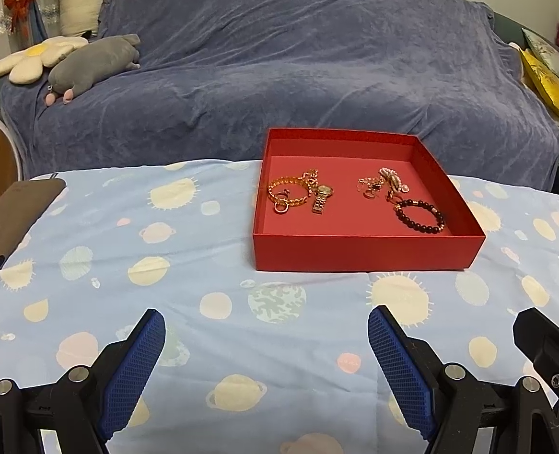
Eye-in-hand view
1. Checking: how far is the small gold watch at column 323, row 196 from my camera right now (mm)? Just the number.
370
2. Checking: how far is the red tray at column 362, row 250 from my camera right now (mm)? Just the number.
269
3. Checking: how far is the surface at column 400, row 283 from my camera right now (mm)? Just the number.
278
